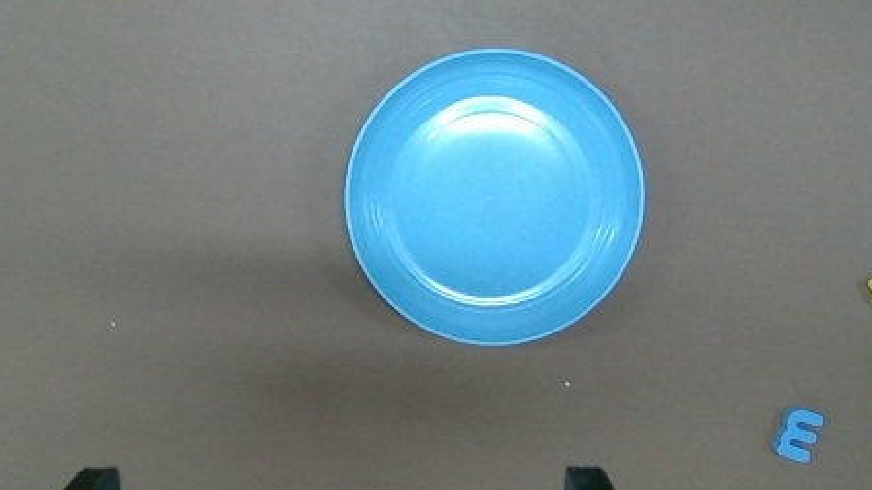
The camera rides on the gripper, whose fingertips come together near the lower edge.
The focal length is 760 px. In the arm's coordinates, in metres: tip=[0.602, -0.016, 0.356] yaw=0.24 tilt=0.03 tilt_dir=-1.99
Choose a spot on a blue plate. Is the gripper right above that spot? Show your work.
Blue plate: at (494, 199)
Going straight down, the gripper lands at: (388, 231)
Gap right in the image ≈ 0.072 m
Gap up in the image ≈ 0.020 m
Image right, in the arm's axes = (cos(yaw), sin(yaw)) = (cos(0.24), sin(0.24)) = (0.971, 0.238)
Image up, in the arm's axes = (-sin(yaw), cos(yaw)) = (-0.238, 0.971)
Move = gap right × image right + gap up × image up = 0.072 × (0.971, 0.238) + 0.020 × (-0.238, 0.971) = (0.065, 0.037) m
Target = tip + move = (0.602, -0.016) + (0.065, 0.037) = (0.667, 0.021) m
Distance to move = √(0.065² + 0.037²) = 0.075 m
Lined up (within 0.02 m)? 0.075 ≥ 0.02, so no
